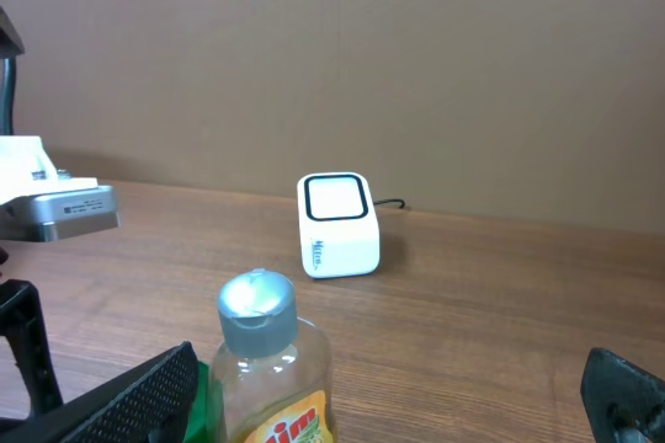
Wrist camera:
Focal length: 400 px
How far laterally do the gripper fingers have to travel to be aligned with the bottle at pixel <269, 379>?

5.2 centimeters left.

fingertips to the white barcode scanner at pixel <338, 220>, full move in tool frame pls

6.3 centimeters left; 12.2 centimeters down; 35.0 centimeters forward.

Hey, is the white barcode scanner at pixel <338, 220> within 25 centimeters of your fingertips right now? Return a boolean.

False

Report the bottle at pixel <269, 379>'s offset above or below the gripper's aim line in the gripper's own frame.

6.1 centimeters down.

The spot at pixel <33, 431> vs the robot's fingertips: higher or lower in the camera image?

Lower.

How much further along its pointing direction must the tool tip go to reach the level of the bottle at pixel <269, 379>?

5.4 centimeters.

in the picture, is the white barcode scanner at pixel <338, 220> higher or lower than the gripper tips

Higher.

